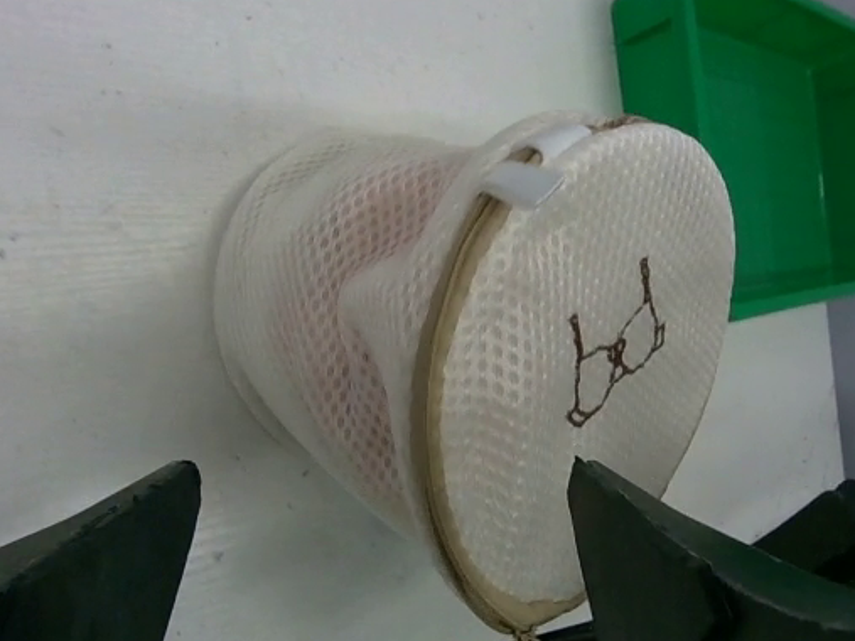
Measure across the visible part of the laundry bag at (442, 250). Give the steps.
True size: about 21.0 cm
Edges: (314, 137), (679, 460)
Apparent size = sqrt((679 - 314)^2 + (460 - 137)^2) = 487 px
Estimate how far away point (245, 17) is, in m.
0.283
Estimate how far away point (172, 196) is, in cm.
26.0
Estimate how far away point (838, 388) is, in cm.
71.4
